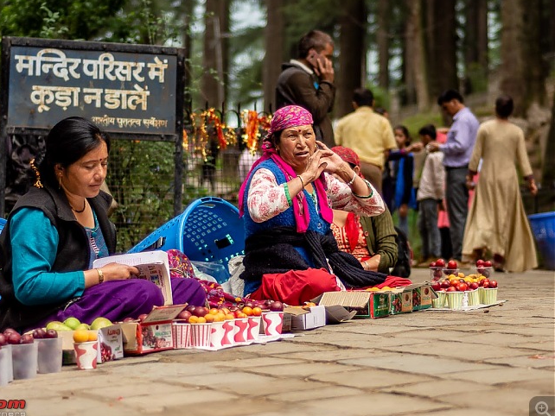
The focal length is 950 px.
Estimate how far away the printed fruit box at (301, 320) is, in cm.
545.7
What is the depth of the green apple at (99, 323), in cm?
448.8
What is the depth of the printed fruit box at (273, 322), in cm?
513.3
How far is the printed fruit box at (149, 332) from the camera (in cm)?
467.2
